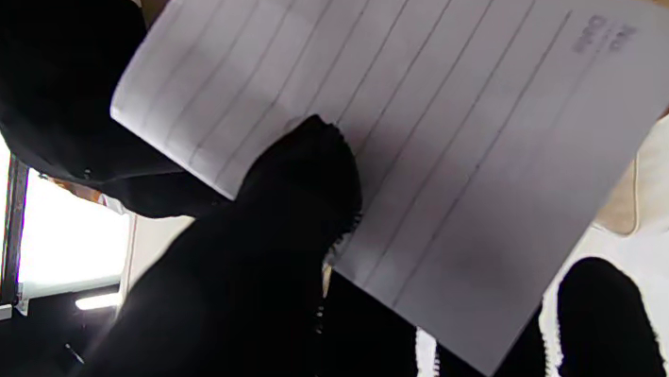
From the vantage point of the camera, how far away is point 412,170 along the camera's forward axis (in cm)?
11.6

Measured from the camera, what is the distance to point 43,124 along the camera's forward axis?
156 millimetres

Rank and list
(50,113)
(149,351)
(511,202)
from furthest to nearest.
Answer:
(50,113) → (511,202) → (149,351)

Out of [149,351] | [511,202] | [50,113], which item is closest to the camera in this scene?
[149,351]

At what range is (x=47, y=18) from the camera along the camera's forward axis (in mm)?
165

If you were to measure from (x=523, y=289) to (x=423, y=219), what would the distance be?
26mm

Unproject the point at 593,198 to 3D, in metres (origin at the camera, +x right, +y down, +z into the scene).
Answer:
(0.054, 0.002, 0.104)

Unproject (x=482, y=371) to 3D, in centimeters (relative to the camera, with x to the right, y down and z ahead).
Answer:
(3.1, 3.9, 10.6)

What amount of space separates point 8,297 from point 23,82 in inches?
142.36

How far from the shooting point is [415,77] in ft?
0.393

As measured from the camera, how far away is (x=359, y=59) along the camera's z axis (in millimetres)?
126

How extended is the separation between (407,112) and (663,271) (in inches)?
15.67

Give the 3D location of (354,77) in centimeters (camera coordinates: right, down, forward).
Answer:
(0.5, -2.7, 12.5)

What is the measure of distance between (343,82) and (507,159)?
1.69 inches

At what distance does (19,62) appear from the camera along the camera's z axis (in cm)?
15.9

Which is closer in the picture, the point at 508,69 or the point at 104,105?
the point at 508,69

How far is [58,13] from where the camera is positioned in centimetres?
16.7

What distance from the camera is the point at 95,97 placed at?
0.162 meters

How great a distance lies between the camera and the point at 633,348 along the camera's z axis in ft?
0.324

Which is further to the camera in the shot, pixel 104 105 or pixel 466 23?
pixel 104 105

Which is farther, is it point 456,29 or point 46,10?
point 46,10

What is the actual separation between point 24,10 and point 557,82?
0.156 meters
